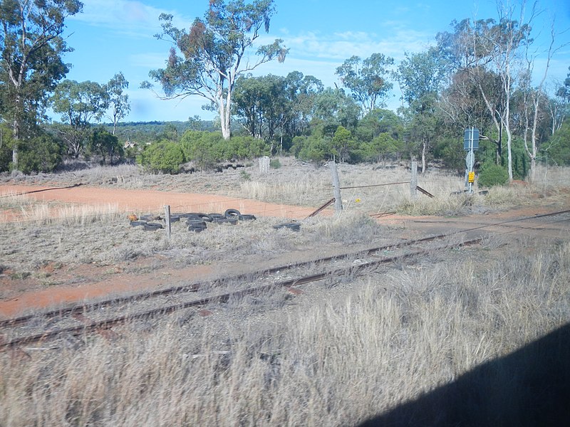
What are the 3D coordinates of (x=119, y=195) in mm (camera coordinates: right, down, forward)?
(-9076, -995, 28906)

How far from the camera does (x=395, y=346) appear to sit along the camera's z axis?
5.53m

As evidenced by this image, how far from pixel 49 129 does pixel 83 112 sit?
338cm

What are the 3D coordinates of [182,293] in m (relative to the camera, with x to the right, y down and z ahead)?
(-1.68, 1.32, 8.66)

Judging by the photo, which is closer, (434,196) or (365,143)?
(434,196)

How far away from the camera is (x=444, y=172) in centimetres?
4294

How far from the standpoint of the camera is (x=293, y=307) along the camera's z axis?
7.91 metres

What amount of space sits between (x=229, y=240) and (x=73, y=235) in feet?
14.1

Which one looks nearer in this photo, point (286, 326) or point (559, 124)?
point (286, 326)

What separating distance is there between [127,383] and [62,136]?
48.7 metres

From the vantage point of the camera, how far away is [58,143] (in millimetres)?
44156

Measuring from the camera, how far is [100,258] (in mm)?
11438

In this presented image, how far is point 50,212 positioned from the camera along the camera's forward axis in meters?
18.9

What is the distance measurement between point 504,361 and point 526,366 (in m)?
0.23

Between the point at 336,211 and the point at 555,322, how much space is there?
10787mm

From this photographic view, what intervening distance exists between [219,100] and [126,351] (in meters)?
52.0

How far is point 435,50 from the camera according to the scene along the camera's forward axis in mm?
47406

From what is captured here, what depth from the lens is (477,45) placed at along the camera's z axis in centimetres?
3244

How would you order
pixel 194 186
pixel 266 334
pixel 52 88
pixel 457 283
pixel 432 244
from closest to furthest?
pixel 266 334 → pixel 457 283 → pixel 432 244 → pixel 194 186 → pixel 52 88

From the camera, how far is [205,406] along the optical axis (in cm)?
413

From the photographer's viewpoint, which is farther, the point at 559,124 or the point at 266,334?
the point at 559,124

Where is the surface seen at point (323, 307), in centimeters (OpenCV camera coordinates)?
(51, 126, 706)

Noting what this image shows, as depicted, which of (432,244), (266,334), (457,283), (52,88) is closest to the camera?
(266,334)
